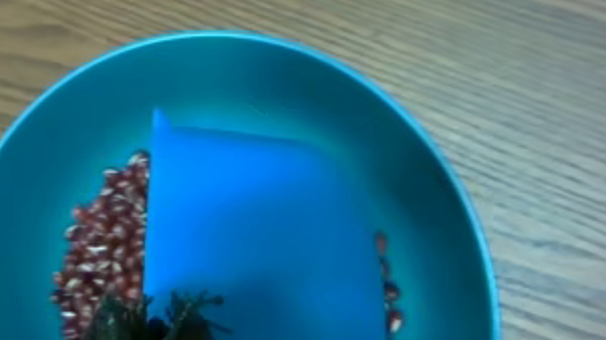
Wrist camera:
Could you figure out which of point (327, 143) and point (49, 103) is farther away? -> Point (327, 143), I'd say.
Find the depth of point (598, 240). Use meters. -> Looks like 0.293 m.
Quick one: depth of point (458, 165) (meters)? -> Looks like 0.301 m.
